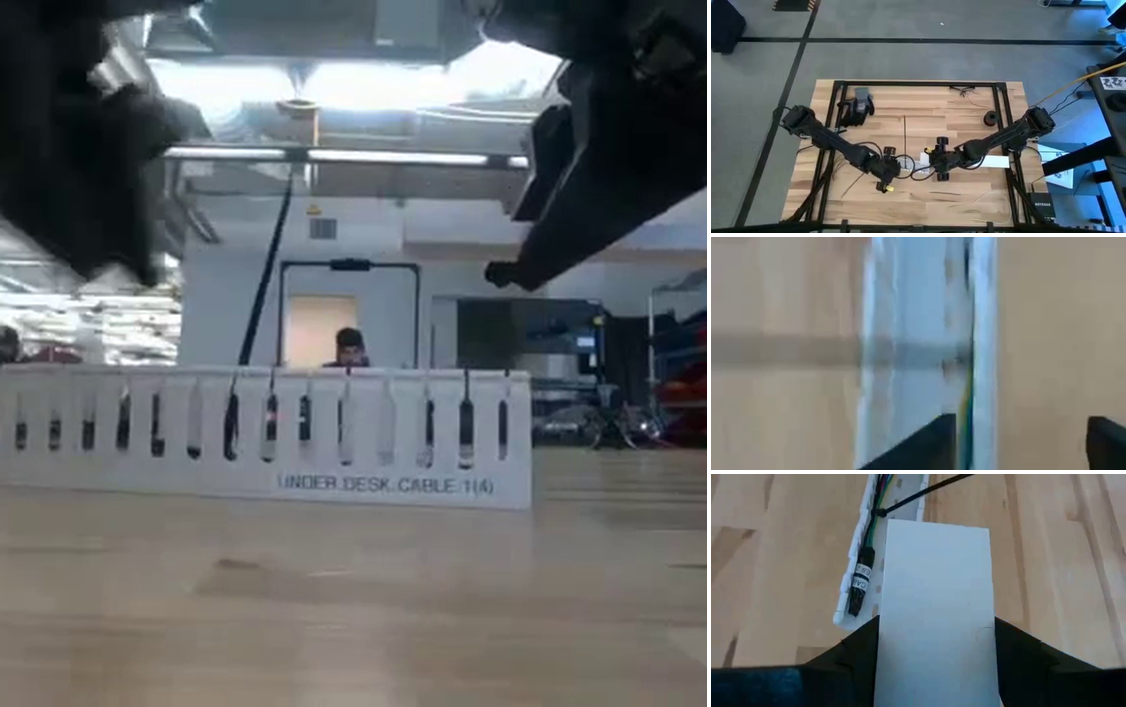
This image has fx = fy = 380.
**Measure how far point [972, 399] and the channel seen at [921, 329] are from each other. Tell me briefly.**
~1.8 inches

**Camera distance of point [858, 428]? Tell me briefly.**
Point [858, 428] sits about 7.9 inches away.

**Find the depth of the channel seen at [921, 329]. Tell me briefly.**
Its depth is about 7.8 inches.

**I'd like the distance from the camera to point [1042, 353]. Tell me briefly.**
Maybe 7.0 inches.

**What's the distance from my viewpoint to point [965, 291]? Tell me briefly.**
About 7.7 inches from the camera.

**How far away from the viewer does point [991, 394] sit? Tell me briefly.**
That's 7.1 inches.

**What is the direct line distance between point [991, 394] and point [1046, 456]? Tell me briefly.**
About 1.5 inches.

